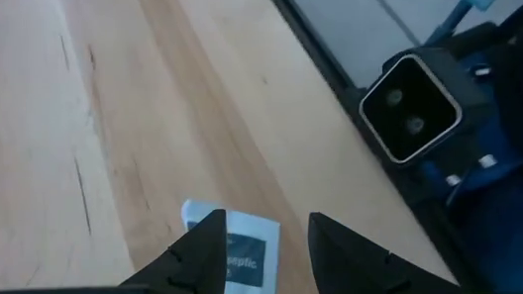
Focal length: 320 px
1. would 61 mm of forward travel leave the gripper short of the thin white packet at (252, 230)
No
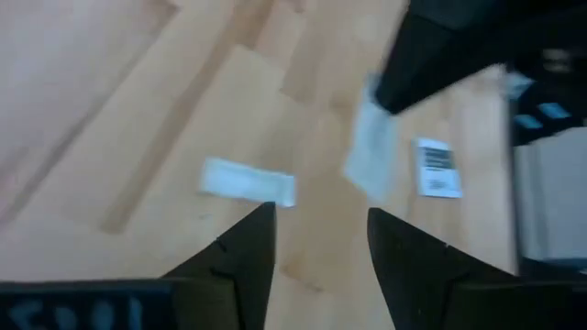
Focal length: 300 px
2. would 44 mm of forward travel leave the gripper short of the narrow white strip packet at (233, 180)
Yes
